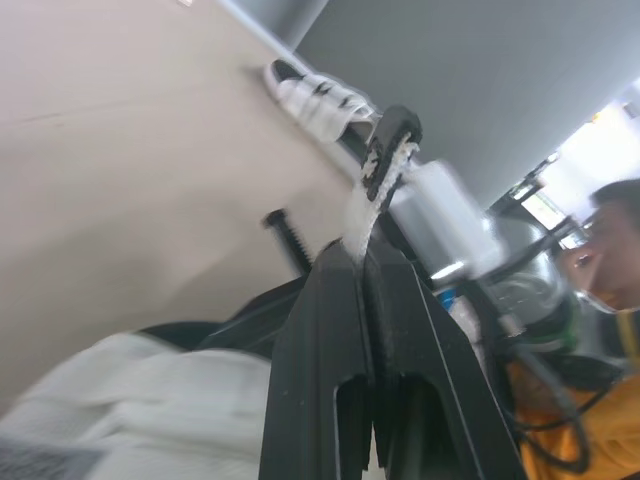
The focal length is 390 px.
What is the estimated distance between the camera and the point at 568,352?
308 millimetres

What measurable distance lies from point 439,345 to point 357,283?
0.018 metres

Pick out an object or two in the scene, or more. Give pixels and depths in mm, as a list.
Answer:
- person [610,240]: 841 mm

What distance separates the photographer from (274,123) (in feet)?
1.440

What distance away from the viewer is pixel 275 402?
0.187ft

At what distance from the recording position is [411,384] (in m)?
0.058

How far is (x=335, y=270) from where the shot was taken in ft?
0.243

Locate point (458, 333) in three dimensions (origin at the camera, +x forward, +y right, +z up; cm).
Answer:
(6.5, 2.3, -1.6)

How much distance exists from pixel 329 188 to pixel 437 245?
11.35 inches

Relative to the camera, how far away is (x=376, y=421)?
0.206 feet

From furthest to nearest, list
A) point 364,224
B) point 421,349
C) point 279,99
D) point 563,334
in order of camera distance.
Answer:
point 279,99
point 563,334
point 364,224
point 421,349

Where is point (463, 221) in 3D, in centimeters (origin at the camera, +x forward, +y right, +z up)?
(13.3, 4.8, 0.6)

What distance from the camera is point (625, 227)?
2.702ft

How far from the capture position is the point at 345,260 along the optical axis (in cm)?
7.7

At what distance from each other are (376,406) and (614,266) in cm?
93.2

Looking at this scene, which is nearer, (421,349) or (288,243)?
(421,349)

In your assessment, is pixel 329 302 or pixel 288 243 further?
pixel 288 243
